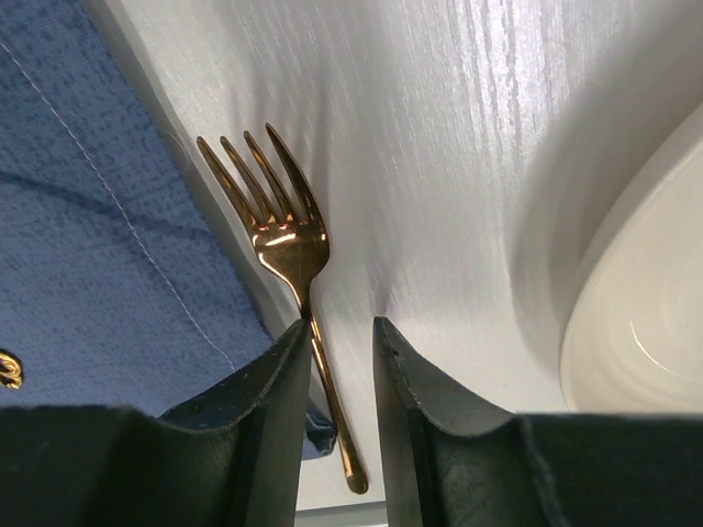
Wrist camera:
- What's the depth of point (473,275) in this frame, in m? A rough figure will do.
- 0.14 metres
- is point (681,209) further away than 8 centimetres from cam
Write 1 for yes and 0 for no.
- 1
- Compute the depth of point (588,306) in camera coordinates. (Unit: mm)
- 138 millimetres
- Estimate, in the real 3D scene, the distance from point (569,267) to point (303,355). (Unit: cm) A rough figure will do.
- 9 centimetres
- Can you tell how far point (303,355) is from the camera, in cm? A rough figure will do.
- 12 centimetres
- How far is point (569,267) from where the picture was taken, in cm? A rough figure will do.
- 14 centimetres
